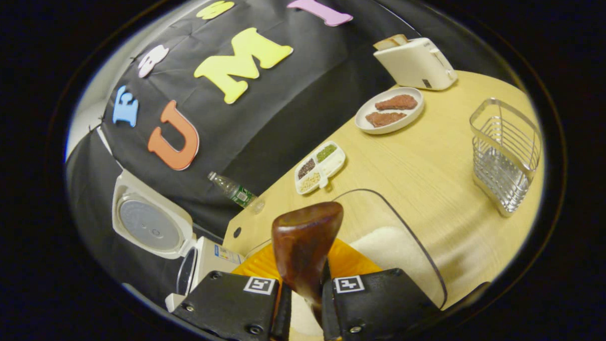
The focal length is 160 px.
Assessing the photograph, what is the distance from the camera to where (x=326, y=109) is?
58.0cm

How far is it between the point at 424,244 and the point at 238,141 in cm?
68.1

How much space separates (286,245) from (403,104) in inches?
17.34

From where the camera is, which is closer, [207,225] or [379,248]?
[379,248]

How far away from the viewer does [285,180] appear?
1.896 feet

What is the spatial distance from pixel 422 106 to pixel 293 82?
1.512 ft

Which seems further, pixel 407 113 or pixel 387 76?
pixel 387 76

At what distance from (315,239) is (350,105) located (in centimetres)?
63.2

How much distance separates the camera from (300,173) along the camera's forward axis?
1.616 ft

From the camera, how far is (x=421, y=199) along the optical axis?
0.180m

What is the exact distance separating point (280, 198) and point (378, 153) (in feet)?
1.084

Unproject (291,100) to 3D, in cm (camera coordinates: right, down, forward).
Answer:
(-4.5, -30.0, 56.1)

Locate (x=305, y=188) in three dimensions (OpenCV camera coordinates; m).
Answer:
(0.007, 0.050, 0.406)

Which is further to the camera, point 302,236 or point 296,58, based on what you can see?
point 296,58

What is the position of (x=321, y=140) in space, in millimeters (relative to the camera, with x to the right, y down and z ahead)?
(73, -134, 635)

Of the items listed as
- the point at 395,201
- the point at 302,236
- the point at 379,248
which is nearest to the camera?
the point at 302,236

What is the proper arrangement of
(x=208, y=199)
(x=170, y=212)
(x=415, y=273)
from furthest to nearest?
(x=208, y=199), (x=170, y=212), (x=415, y=273)

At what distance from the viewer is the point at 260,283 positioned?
0.062 meters

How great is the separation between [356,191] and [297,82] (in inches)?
19.83

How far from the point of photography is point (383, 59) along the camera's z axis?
12.95 inches

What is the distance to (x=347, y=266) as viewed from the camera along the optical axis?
0.085 m

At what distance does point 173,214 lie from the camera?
25.6cm
